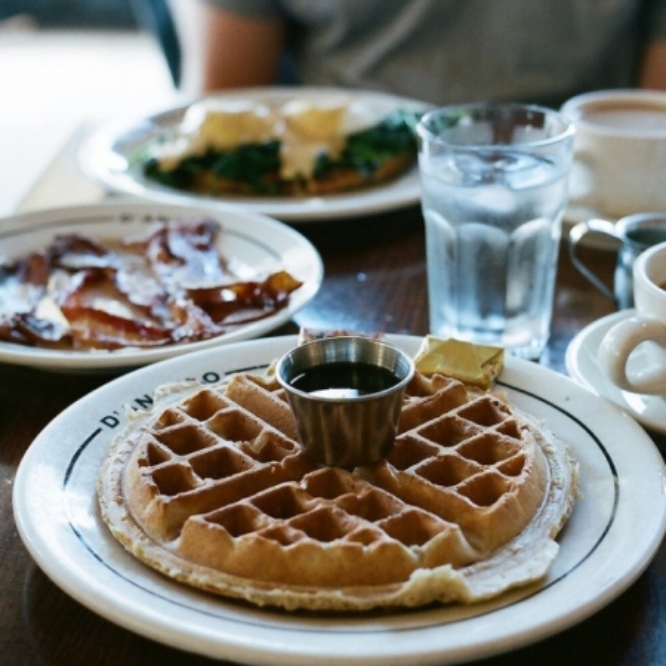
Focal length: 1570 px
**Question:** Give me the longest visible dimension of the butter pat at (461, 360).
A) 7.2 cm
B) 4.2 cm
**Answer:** B

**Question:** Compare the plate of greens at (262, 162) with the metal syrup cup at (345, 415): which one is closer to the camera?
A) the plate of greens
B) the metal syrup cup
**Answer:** B

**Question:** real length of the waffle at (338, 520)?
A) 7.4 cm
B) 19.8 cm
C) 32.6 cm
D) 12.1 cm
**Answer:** B

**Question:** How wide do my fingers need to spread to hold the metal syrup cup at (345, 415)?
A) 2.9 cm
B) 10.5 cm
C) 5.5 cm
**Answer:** C

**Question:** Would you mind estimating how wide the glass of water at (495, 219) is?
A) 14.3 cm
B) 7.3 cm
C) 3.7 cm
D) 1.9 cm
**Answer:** B

